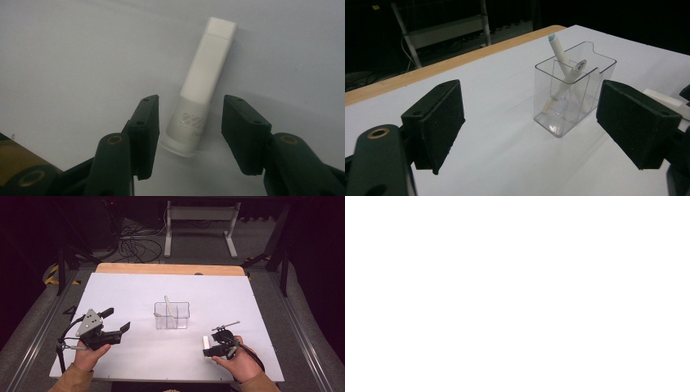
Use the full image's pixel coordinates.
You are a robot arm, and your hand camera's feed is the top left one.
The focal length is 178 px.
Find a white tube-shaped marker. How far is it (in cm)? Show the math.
Pixel: (199, 101)
Endpoints: (175, 153), (226, 20)
Span in the image = √((226 − 175)² + (153 − 20)²) = 142 px
Real span ≈ 8.8 cm
Distance = focal length × real span / span in the image = 178 × 8.8 / 142 = 11.0 cm
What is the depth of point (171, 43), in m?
0.14
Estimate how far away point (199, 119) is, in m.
0.11
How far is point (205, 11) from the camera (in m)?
0.13
